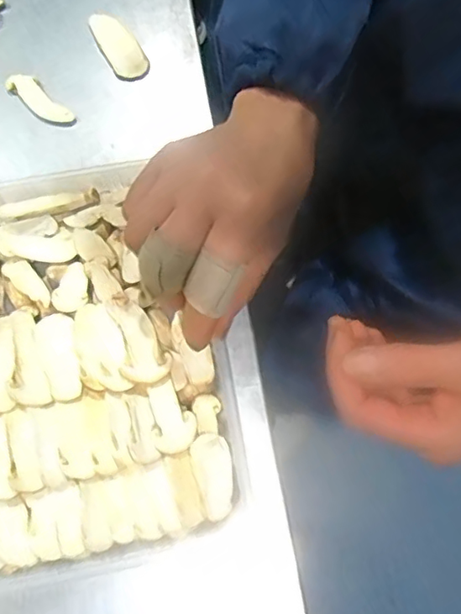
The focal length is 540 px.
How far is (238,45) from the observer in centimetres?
30.7

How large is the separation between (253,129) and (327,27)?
74 mm

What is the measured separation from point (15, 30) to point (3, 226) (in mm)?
164

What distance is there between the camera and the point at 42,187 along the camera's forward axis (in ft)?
1.140

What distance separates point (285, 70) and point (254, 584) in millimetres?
294

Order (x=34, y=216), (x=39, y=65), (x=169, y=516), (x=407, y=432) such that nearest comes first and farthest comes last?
(x=407, y=432), (x=169, y=516), (x=34, y=216), (x=39, y=65)

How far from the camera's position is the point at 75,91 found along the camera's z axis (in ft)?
1.242

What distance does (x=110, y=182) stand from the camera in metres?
0.351

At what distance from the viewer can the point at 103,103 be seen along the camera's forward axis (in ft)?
1.240

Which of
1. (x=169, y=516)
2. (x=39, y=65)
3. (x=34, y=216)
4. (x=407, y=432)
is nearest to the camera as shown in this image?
(x=407, y=432)

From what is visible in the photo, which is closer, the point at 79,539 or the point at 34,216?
the point at 79,539

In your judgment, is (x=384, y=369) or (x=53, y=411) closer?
(x=384, y=369)

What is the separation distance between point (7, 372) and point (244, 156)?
0.178m

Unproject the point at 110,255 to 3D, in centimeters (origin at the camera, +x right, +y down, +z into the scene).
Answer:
(-7.5, -3.3, 34.1)

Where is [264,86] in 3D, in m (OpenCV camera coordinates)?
(0.020, -0.126, 0.303)

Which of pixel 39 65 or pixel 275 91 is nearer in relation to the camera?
pixel 275 91

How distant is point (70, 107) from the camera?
1.231 ft

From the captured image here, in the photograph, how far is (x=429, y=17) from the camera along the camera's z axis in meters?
0.242

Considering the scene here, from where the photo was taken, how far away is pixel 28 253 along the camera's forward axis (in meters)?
0.340

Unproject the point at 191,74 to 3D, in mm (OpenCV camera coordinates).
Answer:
(-29, -170, 388)

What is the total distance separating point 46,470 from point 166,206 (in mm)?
155

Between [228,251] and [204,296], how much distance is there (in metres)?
0.025

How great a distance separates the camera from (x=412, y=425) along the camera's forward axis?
27.1 cm
